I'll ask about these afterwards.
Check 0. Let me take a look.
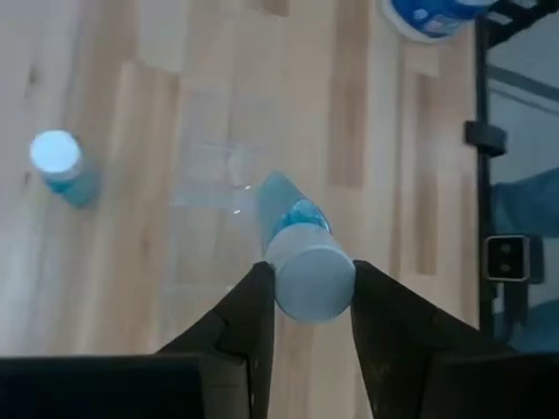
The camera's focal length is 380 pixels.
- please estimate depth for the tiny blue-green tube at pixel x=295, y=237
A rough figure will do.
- 11 cm, roughly.
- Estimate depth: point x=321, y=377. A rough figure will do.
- I'd say 32 cm.
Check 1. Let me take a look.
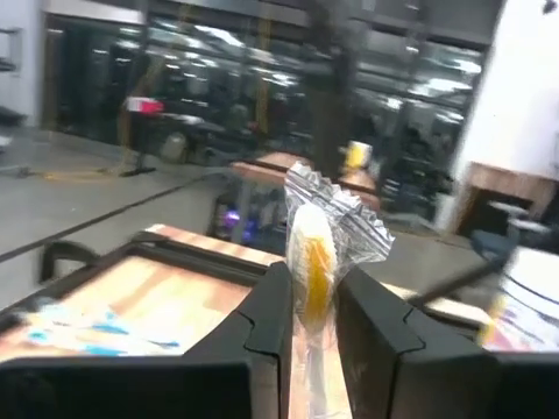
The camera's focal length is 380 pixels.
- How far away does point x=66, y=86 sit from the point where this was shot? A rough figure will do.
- Depth: 490 cm.
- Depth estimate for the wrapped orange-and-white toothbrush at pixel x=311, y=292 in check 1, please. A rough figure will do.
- Somewhere near 10 cm.
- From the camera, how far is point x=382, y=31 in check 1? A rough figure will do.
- About 463 cm from the camera.
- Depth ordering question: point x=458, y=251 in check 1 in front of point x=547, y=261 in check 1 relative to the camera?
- no
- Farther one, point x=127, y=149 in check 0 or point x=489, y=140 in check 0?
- My answer is point x=489, y=140 in check 0.
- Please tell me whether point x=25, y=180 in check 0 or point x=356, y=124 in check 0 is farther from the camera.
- Point x=356, y=124 in check 0 sits farther back.
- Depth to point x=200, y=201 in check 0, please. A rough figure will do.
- Roughly 31 cm.
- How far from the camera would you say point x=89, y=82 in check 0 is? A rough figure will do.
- 29 cm from the camera.
